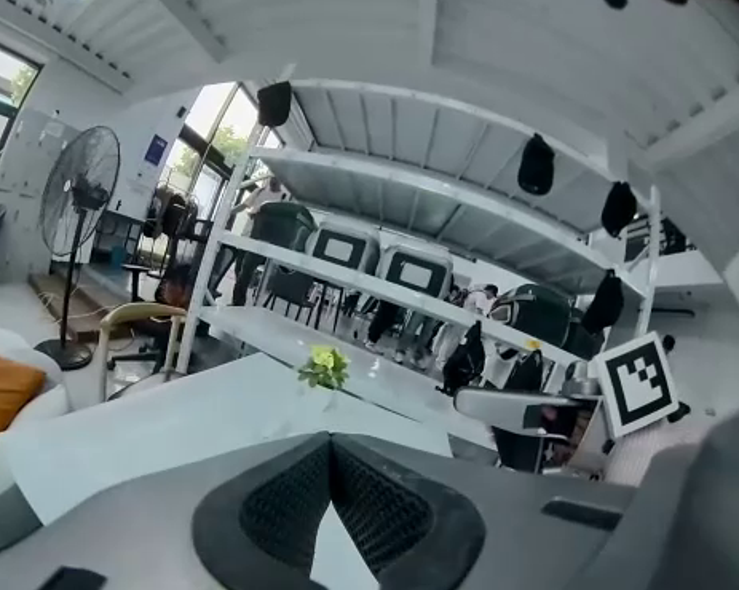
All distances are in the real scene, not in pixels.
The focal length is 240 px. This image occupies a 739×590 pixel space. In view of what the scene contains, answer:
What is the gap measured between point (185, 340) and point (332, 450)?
3.877ft

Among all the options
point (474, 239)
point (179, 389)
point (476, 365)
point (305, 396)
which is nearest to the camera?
point (179, 389)

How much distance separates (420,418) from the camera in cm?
83.8

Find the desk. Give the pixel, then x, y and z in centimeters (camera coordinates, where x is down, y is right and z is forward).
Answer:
(160, 418), at (19.5, -32.6, 26.2)

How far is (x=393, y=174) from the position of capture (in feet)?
2.921

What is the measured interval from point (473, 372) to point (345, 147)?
1.525 metres

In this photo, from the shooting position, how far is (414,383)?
115.2 cm

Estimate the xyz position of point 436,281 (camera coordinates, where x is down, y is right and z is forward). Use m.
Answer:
(-0.058, 0.279, 1.011)

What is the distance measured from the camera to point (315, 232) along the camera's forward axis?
3.566ft

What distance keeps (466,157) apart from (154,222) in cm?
436.1

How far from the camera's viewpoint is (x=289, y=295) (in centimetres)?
225.9

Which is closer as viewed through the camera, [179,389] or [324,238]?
[179,389]

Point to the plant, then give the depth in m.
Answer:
(323, 367), 0.517 m

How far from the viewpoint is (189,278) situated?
141.6 centimetres

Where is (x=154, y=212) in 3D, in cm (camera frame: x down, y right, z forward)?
(-149.6, -350.0, 297.6)

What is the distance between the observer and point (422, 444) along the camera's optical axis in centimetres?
57.5

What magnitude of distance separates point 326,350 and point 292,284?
5.893 feet

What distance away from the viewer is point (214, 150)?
13.495 ft

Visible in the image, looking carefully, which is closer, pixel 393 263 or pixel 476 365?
pixel 476 365
